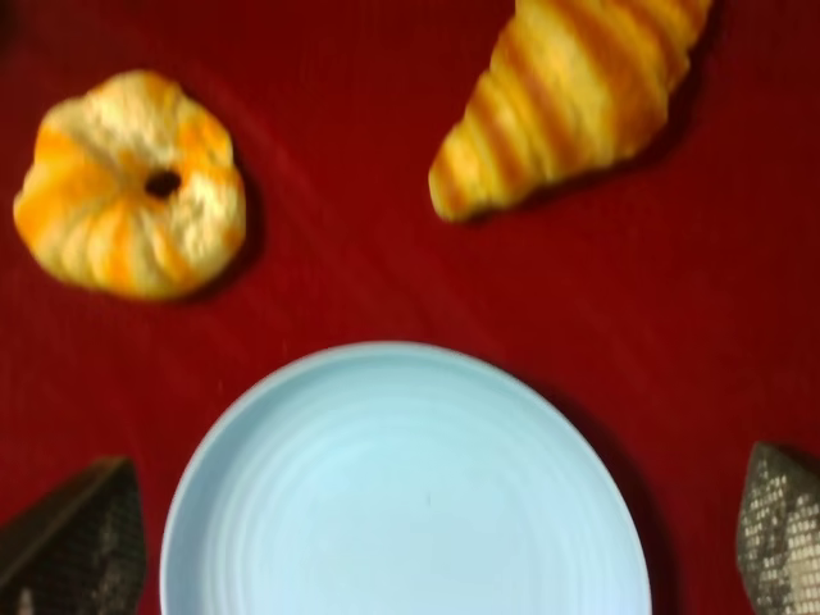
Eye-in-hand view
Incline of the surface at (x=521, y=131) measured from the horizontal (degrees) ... 22
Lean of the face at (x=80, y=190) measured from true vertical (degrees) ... 74
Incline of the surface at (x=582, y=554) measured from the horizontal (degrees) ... 26
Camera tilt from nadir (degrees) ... 8
